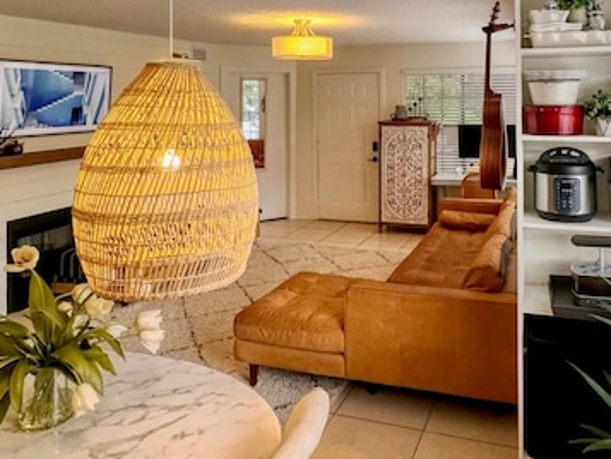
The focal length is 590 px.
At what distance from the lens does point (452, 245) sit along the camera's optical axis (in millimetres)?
4825

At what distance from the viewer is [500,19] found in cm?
486

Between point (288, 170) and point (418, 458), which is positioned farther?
point (288, 170)

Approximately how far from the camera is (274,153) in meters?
8.22

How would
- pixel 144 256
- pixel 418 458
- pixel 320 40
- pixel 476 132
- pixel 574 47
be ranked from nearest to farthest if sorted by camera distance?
1. pixel 144 256
2. pixel 574 47
3. pixel 418 458
4. pixel 320 40
5. pixel 476 132

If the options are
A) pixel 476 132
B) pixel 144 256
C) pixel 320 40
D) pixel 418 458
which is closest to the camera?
pixel 144 256

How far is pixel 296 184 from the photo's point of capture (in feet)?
27.1

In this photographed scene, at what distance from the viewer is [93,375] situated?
5.19ft

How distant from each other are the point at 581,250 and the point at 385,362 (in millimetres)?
1154

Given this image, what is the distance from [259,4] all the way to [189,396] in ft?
9.75

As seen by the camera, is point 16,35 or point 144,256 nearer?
point 144,256

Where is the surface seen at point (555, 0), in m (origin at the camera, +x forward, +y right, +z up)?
(2.30, 0.99, 0.90)

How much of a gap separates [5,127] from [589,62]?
399cm

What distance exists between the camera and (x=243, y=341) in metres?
3.43

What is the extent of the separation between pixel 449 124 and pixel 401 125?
73cm

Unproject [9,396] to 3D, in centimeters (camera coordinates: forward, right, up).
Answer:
(150, -70, -41)

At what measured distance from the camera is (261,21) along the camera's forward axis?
481 centimetres

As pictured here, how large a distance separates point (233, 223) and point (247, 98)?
6736 millimetres

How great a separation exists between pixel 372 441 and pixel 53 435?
1595 millimetres

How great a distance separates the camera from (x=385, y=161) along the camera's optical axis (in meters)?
7.31

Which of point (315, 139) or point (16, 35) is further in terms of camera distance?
point (315, 139)

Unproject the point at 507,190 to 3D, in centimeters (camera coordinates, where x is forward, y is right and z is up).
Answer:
(572, 203, 39)

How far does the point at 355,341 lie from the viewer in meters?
3.08
